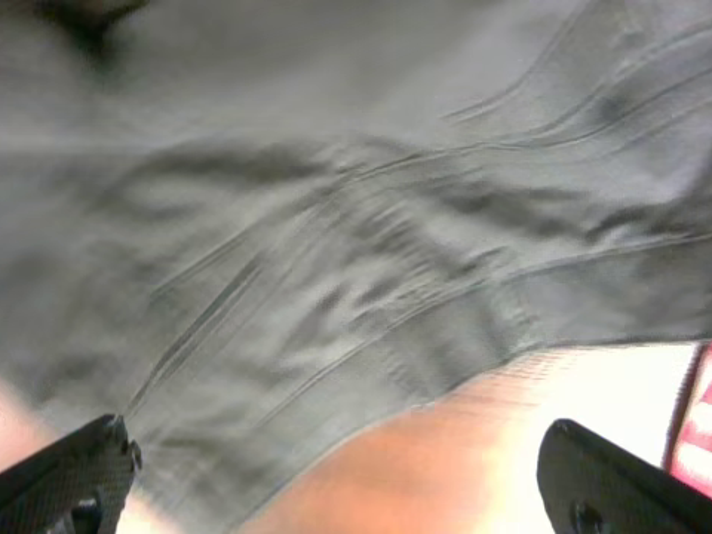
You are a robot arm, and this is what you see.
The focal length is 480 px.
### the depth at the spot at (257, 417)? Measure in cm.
It's 27.4 cm away.

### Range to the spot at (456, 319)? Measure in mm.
The camera is 223 mm from the spot at (456, 319).

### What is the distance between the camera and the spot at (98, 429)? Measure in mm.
The depth is 82 mm.

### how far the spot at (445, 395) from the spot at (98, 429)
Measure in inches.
Somewhere around 7.2 in.

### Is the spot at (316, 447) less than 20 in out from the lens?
yes

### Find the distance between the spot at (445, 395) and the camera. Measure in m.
Its depth is about 0.239 m.

